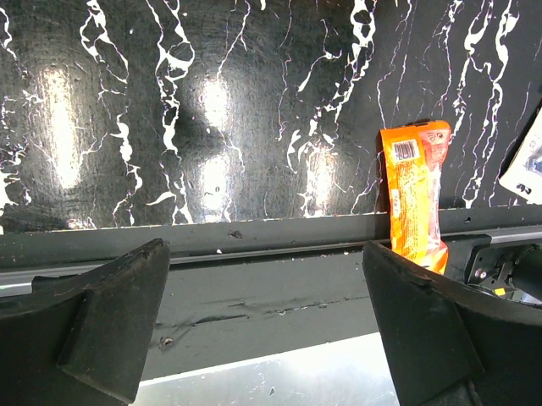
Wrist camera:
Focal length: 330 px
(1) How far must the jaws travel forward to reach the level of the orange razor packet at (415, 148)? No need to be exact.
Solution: It's 17 centimetres.
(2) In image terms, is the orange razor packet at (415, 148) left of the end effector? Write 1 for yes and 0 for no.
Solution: 0
